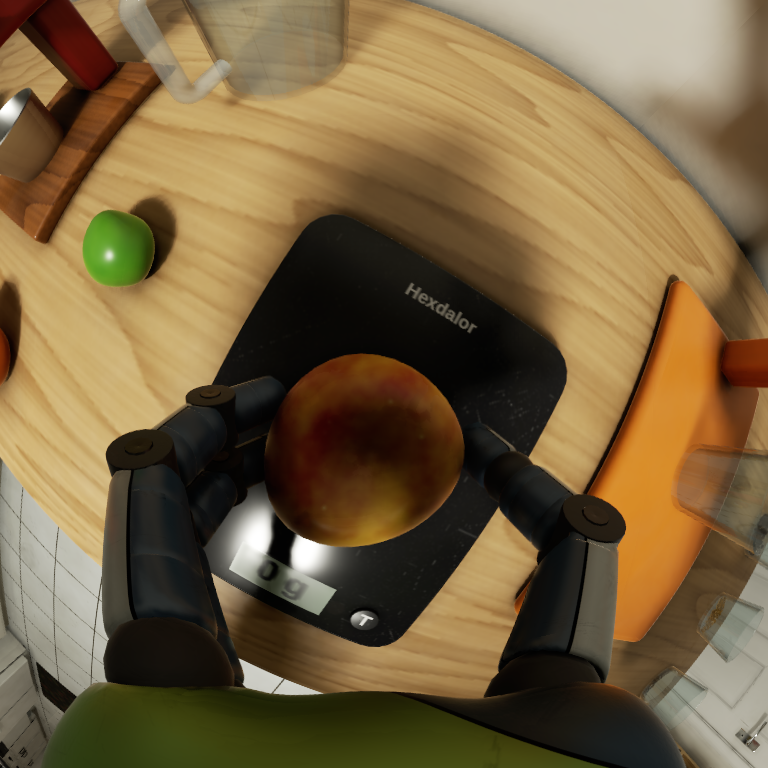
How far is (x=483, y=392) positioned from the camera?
0.570ft

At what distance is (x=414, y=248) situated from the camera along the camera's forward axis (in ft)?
0.61

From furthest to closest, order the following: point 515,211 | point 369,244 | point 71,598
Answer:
1. point 71,598
2. point 515,211
3. point 369,244

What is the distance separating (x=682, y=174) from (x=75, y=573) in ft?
7.35

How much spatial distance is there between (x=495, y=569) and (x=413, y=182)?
0.25 m

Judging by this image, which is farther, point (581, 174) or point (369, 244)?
point (581, 174)

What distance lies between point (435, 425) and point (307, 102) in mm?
234

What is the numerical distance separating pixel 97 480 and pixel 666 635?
1.866 feet

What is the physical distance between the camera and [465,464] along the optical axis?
0.382 ft

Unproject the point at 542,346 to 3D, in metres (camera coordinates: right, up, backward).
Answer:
(0.088, 0.021, -0.175)

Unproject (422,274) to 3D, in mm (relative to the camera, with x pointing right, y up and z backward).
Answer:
(20, 56, -170)

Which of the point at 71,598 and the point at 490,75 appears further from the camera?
the point at 71,598

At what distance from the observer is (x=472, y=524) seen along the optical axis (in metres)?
0.18

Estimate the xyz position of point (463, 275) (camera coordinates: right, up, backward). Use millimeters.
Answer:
(46, 63, -189)

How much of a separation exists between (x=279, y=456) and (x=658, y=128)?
400 mm

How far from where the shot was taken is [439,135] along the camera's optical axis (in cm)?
18.6

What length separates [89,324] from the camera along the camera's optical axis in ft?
0.57

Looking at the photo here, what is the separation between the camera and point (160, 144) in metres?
0.17

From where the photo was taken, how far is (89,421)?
0.18 metres

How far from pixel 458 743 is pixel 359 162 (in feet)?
0.79

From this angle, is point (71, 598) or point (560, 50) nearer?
point (560, 50)

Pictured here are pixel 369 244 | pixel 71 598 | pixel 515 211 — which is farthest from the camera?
pixel 71 598

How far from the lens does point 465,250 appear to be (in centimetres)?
18.9
